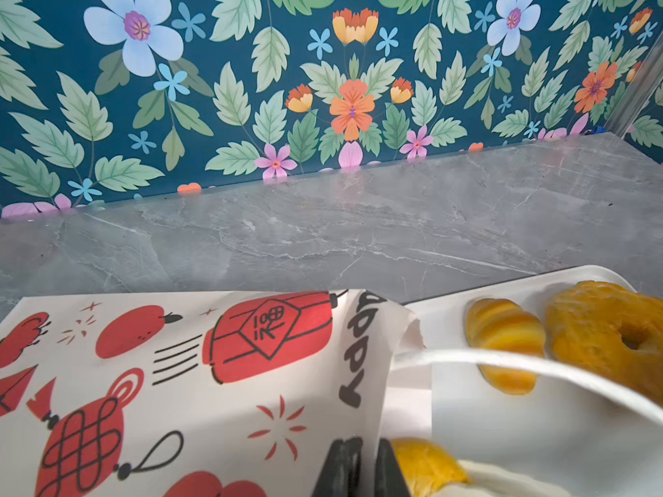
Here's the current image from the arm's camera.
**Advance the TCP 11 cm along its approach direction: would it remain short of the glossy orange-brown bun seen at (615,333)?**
Yes

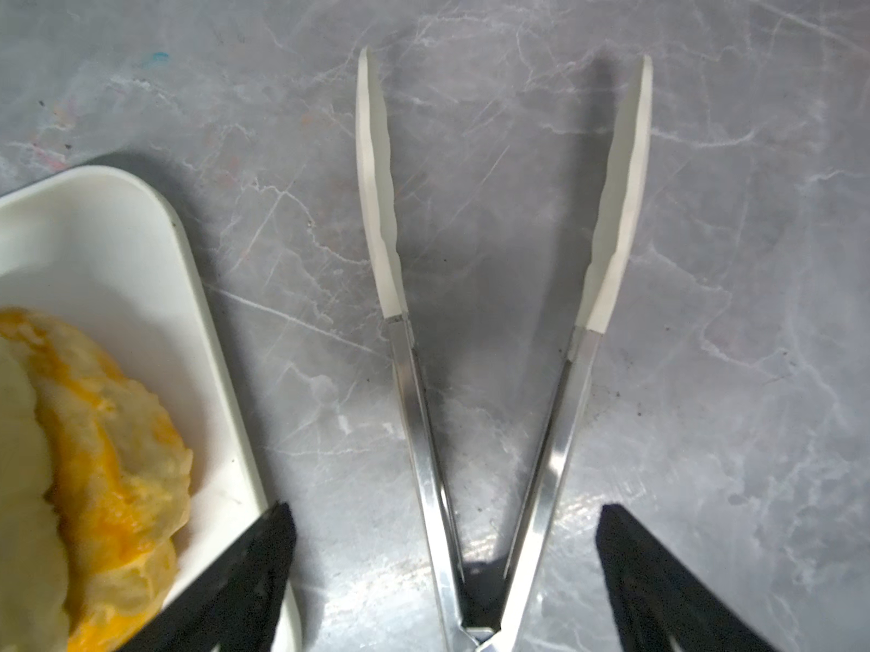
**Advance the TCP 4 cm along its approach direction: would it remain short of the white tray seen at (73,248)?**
Yes

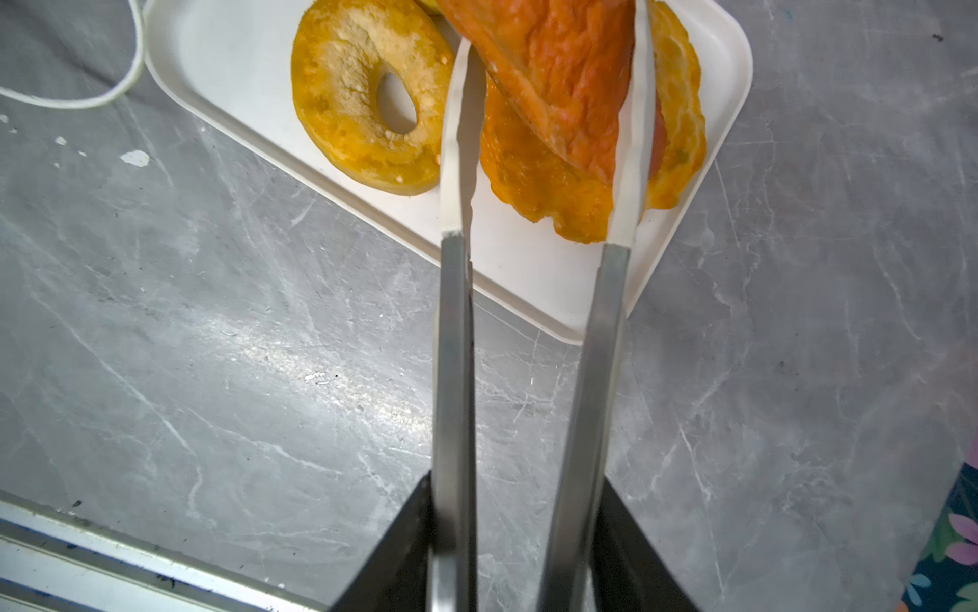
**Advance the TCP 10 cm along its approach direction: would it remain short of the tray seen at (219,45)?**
Yes

